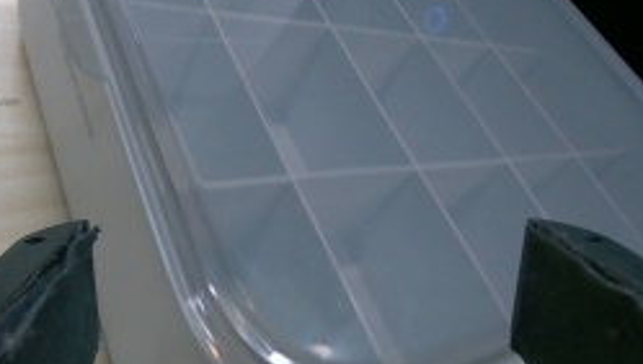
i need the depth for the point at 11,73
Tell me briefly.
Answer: The camera depth at the point at 11,73 is 223 millimetres.
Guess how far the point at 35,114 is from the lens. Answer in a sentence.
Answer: The estimated depth of the point at 35,114 from the camera is 217 millimetres.
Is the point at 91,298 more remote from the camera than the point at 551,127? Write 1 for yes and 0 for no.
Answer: 0
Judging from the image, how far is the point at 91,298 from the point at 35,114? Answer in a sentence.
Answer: distance from the point at 91,298 to the point at 35,114 is roughly 155 millimetres
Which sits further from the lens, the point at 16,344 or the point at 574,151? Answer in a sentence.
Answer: Of the point at 574,151 and the point at 16,344, the camera is farther from the point at 574,151.
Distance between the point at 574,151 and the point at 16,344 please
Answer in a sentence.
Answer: The real-world distance between the point at 574,151 and the point at 16,344 is approximately 261 millimetres.
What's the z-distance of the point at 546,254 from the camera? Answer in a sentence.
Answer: In this image, the depth of the point at 546,254 is roughly 92 millimetres.
